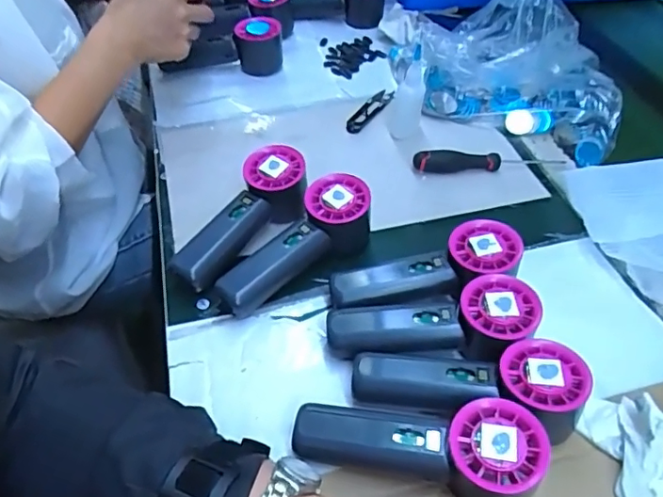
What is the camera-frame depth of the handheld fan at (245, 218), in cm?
48.7
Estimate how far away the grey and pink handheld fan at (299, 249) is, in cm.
46.2
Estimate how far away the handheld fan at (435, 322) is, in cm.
40.4
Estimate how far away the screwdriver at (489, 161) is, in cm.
56.6
